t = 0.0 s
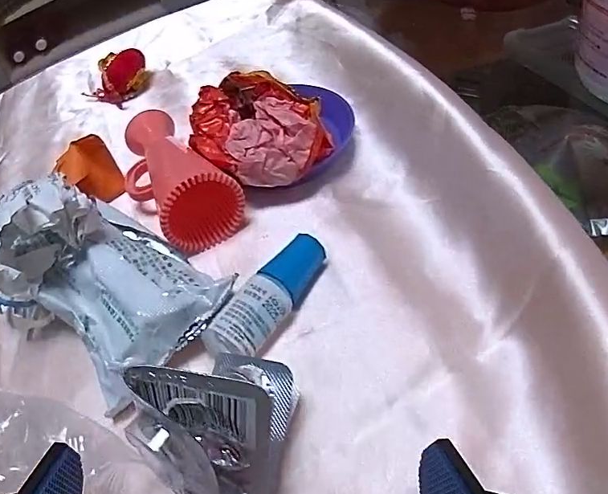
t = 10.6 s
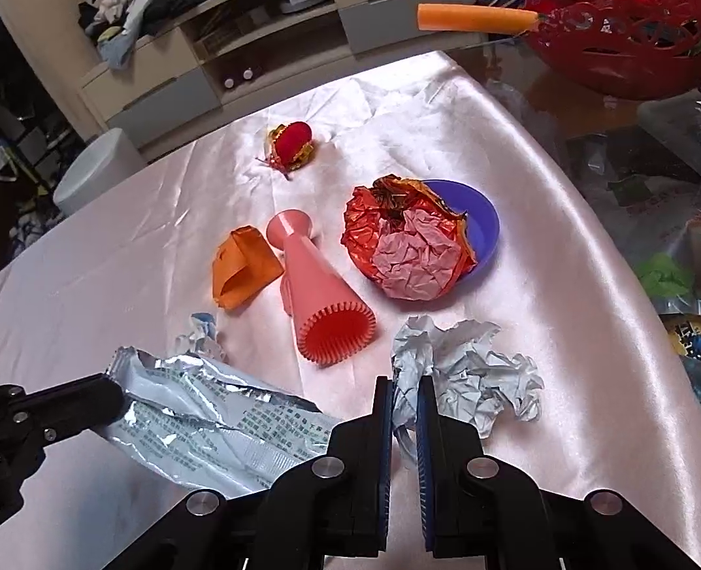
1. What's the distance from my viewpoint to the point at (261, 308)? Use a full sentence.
The distance from the camera to the point at (261, 308) comes out to 9.0 inches.
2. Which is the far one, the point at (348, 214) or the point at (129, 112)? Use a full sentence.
Checking the point at (348, 214) against the point at (129, 112), the farther from the camera turns out to be the point at (129, 112).
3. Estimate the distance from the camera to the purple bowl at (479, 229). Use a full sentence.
The purple bowl at (479, 229) sits 7.8 inches from the camera.
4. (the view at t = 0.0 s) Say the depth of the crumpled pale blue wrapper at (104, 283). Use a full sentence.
In camera coordinates, the crumpled pale blue wrapper at (104, 283) has a depth of 6.9 inches.
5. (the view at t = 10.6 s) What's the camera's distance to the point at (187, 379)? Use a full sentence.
From the lens, the point at (187, 379) is about 6.1 inches away.
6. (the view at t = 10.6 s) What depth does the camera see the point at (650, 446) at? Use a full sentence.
Seen from the camera, the point at (650, 446) lies at a depth of 4.1 inches.
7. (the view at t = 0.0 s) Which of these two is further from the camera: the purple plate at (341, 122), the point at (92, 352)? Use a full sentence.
Comparing the point at (92, 352) and the purple plate at (341, 122), the more distant object is the purple plate at (341, 122).
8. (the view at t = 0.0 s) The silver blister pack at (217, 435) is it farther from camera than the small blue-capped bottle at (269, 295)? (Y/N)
N
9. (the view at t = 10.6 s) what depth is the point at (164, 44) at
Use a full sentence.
The depth of the point at (164, 44) is 43.1 inches.
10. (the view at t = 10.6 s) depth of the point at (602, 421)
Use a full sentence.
The point at (602, 421) is at a depth of 4.9 inches.
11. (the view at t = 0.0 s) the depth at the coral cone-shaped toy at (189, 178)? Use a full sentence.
The coral cone-shaped toy at (189, 178) is at a depth of 7.5 inches.
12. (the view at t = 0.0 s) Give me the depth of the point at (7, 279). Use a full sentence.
Relative to the camera, the point at (7, 279) sits at a depth of 6.5 inches.
